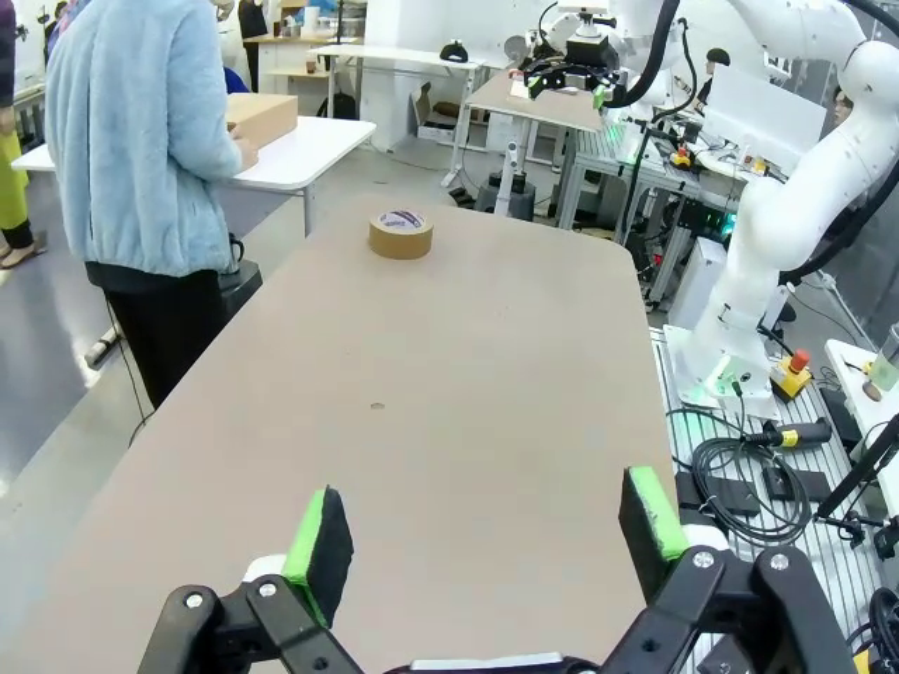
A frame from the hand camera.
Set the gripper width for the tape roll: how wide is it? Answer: 0.107 metres
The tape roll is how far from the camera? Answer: 0.822 metres
